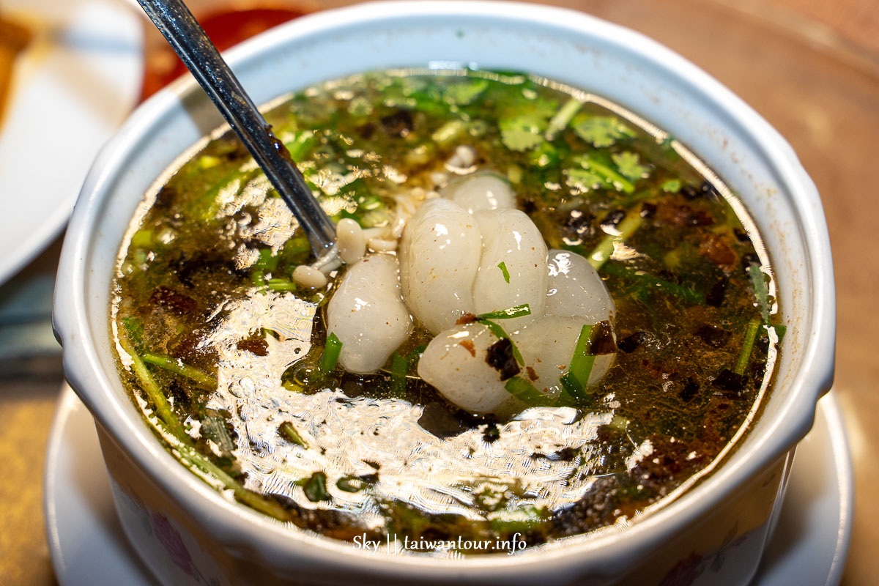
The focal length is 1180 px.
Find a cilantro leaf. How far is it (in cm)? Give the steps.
Position in the image: (601, 130)
Edges: (573, 127), (634, 135)
Size in pixels = sqrt((634 - 573)^2 + (135 - 127)^2) = 62 px
Actual size ≈ 2.0 cm
Depth = focal length * actual size / size in pixels = 1180 * 2.0 / 62 = 38.1 cm
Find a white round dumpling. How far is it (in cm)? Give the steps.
Position in the image: (439, 263)
Edges: (435, 331), (442, 199)
Size in pixels = sqrt((442 - 435)^2 + (331 - 199)^2) = 132 px
Actual size ≈ 3.5 cm
Depth = focal length * actual size / size in pixels = 1180 * 3.5 / 132 = 31.3 cm
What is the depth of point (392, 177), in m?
0.368
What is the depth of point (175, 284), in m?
0.338
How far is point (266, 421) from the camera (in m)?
0.305
